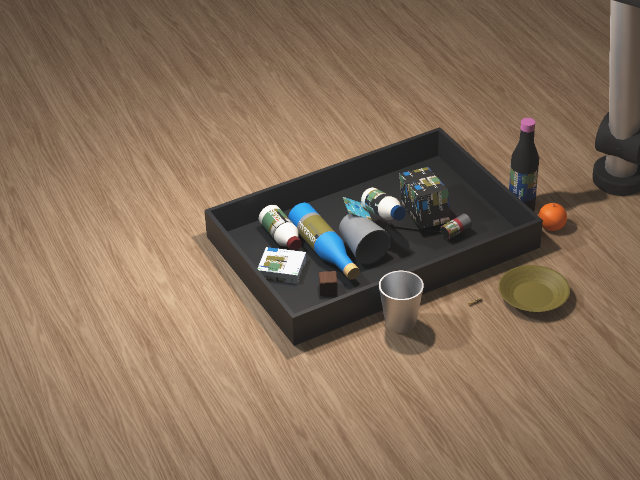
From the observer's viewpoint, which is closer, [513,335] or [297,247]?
[513,335]

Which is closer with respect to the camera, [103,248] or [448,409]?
[448,409]

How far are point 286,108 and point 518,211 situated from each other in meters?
0.71

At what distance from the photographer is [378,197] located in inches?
121.18

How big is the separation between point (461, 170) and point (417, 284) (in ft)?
1.58

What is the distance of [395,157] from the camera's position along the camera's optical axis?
3.31 metres

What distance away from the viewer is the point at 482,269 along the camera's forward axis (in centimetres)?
305.6

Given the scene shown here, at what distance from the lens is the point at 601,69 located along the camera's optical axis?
3.65 m

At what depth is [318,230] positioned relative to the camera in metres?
3.08

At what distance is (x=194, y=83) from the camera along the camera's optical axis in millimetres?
3642

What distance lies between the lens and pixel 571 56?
3696 mm

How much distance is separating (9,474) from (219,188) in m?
0.92

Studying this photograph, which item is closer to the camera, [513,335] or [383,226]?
[513,335]

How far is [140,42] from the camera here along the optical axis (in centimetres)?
380.0

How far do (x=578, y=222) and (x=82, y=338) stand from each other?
109.8 cm

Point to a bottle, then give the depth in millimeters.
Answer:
[525, 165], 3110 millimeters

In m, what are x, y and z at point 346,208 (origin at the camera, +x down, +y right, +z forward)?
(-0.070, 0.059, 3.229)

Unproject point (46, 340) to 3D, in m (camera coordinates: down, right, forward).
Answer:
(0.202, -0.550, 2.925)
